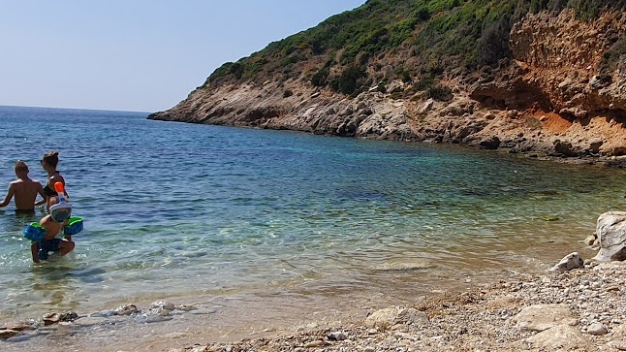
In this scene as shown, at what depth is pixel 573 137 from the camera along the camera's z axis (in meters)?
41.9

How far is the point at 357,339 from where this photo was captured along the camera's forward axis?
8504 millimetres

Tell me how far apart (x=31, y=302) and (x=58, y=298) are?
1.21 ft

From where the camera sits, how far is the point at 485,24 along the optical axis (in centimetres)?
5455

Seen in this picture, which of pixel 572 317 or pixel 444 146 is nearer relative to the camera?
pixel 572 317

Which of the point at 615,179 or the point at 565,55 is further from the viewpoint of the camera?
the point at 565,55

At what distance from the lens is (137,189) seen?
25.4 metres

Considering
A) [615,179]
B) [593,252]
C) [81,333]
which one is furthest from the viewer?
[615,179]

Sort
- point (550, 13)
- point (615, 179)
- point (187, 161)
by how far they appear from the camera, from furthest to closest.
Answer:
1. point (550, 13)
2. point (187, 161)
3. point (615, 179)

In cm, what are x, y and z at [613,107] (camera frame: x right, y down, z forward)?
(1913, -439, 3887)

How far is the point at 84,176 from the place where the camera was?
31277 millimetres

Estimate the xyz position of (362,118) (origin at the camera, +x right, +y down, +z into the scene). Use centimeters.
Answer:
(525, -549, 6362)

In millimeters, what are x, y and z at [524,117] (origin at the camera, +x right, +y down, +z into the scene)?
(16566, -4526, 48828)

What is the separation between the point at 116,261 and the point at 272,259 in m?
2.98

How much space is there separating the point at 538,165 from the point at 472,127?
17539mm

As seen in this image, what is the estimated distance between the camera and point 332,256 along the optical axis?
14.3 m

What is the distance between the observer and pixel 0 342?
9.46 m

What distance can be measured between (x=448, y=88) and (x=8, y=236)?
44.4 m

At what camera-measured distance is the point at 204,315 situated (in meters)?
10.5

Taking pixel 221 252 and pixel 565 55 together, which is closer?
pixel 221 252

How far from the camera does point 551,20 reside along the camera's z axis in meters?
46.5

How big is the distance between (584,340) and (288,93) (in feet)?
239

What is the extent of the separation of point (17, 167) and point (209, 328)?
8.57 m
